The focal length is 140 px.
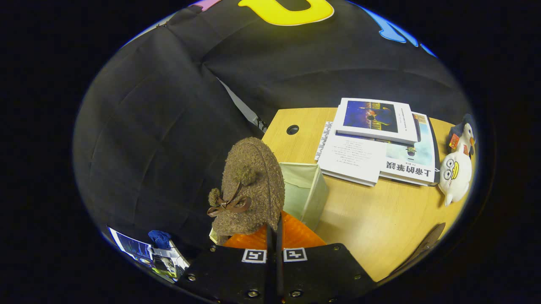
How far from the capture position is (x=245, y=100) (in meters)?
0.802

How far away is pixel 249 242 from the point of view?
0.080 m

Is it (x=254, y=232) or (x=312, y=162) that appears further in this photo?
(x=312, y=162)

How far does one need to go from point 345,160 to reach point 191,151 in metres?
0.759

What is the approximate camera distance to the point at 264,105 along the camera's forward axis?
780 mm

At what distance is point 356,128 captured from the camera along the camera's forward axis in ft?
1.025

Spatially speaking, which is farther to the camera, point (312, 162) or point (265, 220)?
point (312, 162)

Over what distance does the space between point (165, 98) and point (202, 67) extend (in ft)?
1.013

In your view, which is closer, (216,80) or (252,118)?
(216,80)

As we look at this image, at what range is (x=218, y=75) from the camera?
2.142 feet

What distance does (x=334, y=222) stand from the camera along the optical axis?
30.1cm

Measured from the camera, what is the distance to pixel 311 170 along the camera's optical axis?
0.857ft

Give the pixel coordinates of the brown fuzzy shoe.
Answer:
(249, 190)

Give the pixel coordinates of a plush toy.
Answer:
[456,173]

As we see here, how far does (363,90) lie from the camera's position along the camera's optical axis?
0.389 meters

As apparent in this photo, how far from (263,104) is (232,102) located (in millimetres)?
226

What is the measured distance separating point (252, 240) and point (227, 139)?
0.854 meters

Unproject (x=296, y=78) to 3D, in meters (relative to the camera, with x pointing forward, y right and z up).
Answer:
(0.497, 0.091, 0.388)

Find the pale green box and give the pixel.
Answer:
(306, 192)

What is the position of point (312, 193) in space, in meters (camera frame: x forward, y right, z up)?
(0.225, 0.064, -0.070)

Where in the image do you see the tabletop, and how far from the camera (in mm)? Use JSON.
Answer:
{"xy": [380, 219], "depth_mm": 238}
